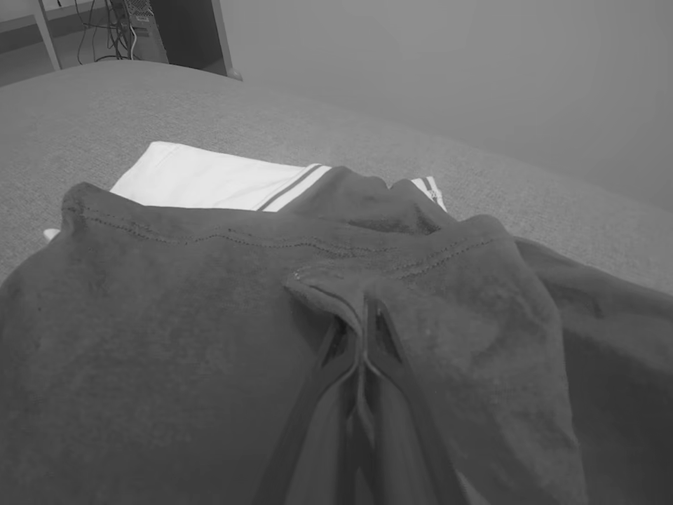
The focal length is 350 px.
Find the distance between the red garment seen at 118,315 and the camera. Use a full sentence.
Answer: From the viewpoint of this photo, the red garment seen at 118,315 is 13.7 cm away.
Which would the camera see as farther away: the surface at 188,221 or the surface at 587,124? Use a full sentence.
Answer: Given the surface at 188,221 and the surface at 587,124, the farther one from the lens is the surface at 587,124.
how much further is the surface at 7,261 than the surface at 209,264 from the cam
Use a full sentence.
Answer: Along the viewing axis, the surface at 7,261 lies beyond the surface at 209,264 by 3.0 cm.
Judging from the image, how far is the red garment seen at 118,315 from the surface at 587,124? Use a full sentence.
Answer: The red garment seen at 118,315 and the surface at 587,124 sit about 57.5 cm from each other.
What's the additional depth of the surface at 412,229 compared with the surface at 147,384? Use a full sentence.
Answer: Depth-wise, the surface at 412,229 exceeds the surface at 147,384 by 6.1 cm.
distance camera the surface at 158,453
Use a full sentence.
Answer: The z-distance from the camera to the surface at 158,453 is 10.2 cm.
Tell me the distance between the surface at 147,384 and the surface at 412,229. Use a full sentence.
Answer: A string stretched from the surface at 147,384 to the surface at 412,229 would measure 13.4 cm.
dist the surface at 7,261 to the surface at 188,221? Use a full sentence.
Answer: The Euclidean distance from the surface at 7,261 to the surface at 188,221 measures 10.1 cm.
